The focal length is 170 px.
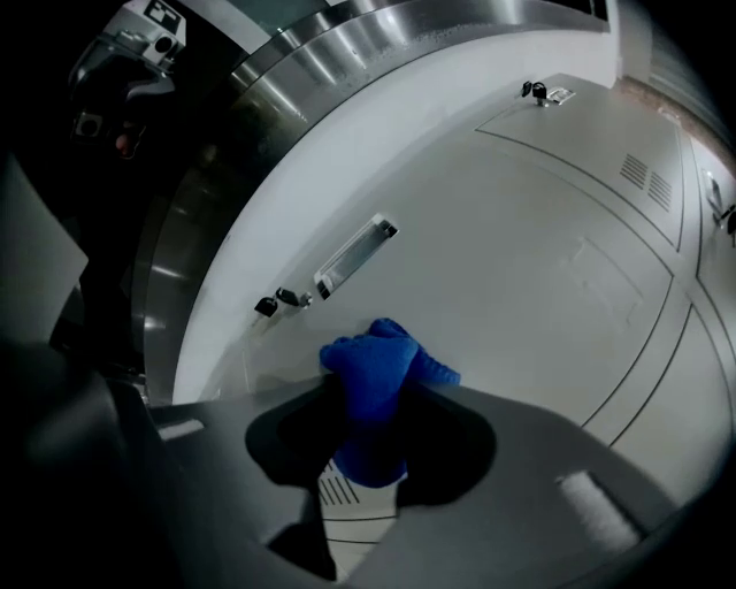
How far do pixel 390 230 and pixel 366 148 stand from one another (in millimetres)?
148

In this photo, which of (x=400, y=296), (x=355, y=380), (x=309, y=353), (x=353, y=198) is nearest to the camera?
(x=355, y=380)

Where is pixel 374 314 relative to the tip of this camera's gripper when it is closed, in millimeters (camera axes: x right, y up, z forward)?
(11, 35, 35)

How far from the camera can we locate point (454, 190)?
143 millimetres

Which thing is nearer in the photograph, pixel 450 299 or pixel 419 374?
pixel 419 374

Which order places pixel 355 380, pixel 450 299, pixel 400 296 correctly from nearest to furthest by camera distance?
pixel 355 380
pixel 450 299
pixel 400 296

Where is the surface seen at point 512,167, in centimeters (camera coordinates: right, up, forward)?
(13.8, 12.1, 11.7)

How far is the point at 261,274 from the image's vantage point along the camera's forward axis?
0.260 metres

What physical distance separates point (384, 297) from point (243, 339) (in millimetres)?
284

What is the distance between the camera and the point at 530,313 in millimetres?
83

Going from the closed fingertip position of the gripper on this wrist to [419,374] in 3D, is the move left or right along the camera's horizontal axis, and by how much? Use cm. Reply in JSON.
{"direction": "right", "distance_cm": 3.5}

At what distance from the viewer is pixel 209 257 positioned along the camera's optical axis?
175 millimetres

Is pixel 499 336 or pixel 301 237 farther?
pixel 301 237

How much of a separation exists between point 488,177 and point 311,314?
229 mm

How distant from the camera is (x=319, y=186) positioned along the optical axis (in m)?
0.217

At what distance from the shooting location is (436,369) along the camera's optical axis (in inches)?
3.62

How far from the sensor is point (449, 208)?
0.140 metres

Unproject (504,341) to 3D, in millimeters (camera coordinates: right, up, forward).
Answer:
(81, -29, 87)

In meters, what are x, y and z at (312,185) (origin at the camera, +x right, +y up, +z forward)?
(-0.078, 0.148, 0.212)

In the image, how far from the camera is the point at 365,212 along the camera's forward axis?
0.656 feet

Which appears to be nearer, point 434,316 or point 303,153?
point 434,316

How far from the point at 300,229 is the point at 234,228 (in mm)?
97

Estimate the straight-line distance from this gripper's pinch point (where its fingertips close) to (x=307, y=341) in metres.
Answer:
0.088

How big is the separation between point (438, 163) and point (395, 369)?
0.711ft

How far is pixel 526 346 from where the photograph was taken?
3.10 inches

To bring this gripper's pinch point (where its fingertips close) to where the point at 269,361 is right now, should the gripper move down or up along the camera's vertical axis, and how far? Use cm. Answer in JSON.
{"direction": "down", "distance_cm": 3.7}

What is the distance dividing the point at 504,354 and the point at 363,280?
0.125 meters
